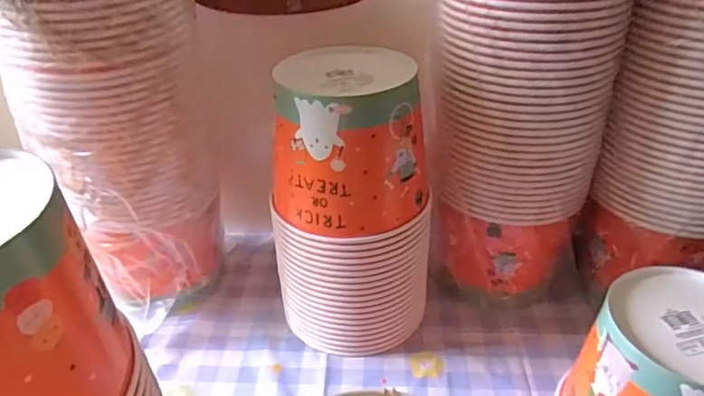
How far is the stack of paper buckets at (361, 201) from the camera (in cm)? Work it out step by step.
Edge pixels: (351, 46), (351, 355)
Actual size ≈ 30.9 cm
Apparent size = 355 - 46 = 309 px
Focal length ≈ 540 px
Depth = focal length × actual size / apparent size = 540 × 30.9 / 309 = 54.0 cm
